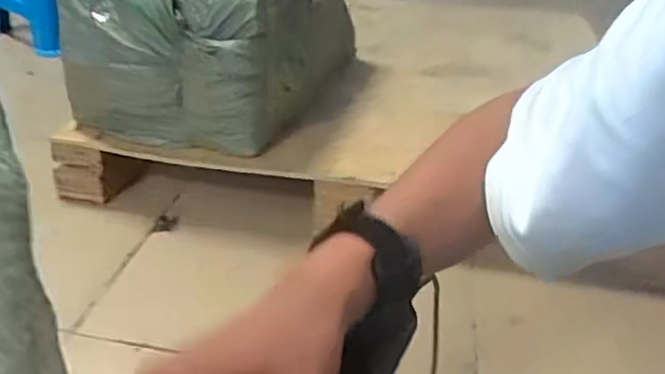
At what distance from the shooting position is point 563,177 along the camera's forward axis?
311 millimetres

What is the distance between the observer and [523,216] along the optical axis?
0.337m

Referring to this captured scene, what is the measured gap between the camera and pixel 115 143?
3.394 feet

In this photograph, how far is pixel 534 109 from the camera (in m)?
0.368

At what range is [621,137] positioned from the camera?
275 millimetres

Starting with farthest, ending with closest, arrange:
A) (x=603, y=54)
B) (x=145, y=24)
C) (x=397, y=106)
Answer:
(x=397, y=106) → (x=145, y=24) → (x=603, y=54)

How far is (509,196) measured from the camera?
0.347 m

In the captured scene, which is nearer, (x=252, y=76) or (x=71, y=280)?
(x=252, y=76)

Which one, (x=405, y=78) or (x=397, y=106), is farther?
(x=405, y=78)

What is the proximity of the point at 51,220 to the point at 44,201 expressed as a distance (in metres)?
0.035

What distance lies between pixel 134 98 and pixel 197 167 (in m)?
0.144

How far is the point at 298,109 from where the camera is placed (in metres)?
1.132

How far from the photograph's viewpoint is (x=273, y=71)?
103.9 cm

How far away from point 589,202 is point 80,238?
97.0 cm

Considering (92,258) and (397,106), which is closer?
(92,258)

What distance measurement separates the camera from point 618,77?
27.4cm

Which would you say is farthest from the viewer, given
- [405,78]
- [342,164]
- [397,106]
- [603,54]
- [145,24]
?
[405,78]

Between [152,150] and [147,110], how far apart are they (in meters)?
0.067

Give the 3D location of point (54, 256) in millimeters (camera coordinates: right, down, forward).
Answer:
(-478, 120, 1117)

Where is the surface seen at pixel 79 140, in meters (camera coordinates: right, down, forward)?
(-0.408, -0.076, 1.039)

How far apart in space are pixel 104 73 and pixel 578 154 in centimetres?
82.0

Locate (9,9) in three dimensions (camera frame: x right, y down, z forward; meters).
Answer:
(-0.922, -0.506, 1.813)

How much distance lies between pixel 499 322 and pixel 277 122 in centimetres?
46.2
